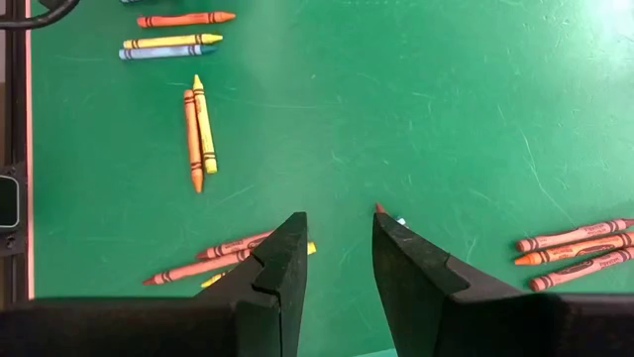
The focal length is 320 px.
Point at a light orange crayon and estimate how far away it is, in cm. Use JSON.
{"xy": [190, 107], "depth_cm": 28.1}
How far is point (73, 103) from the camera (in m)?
0.296
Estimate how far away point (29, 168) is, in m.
0.285
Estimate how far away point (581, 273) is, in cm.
22.9
